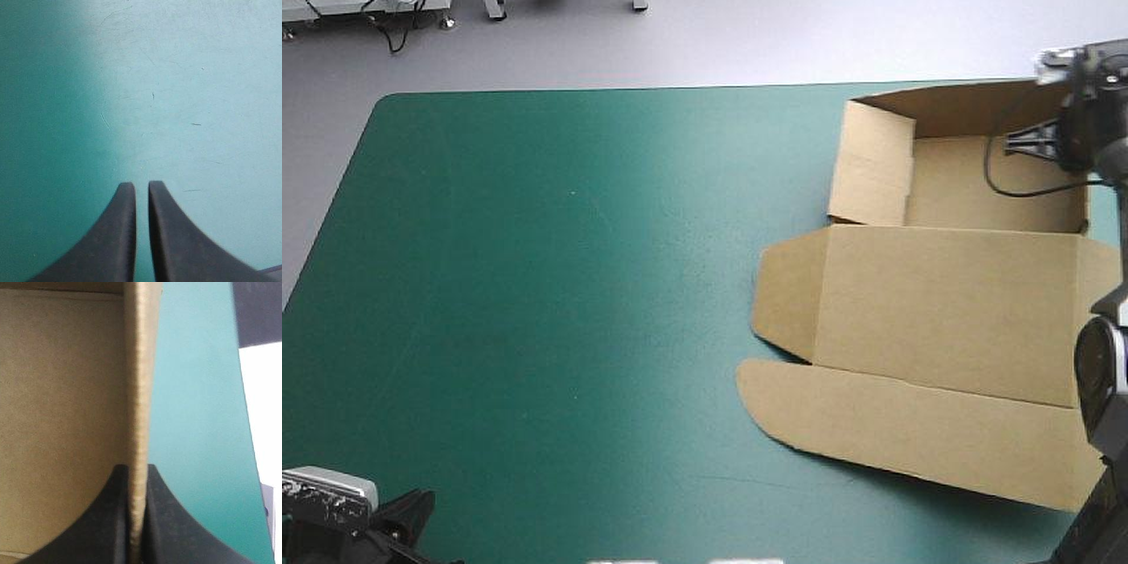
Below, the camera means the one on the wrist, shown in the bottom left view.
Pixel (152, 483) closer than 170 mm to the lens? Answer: Yes.
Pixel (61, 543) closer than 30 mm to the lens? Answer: No.
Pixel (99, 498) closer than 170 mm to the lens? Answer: Yes.
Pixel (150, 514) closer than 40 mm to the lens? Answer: No.
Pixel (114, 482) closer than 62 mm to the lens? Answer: No.
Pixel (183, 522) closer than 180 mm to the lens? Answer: Yes.
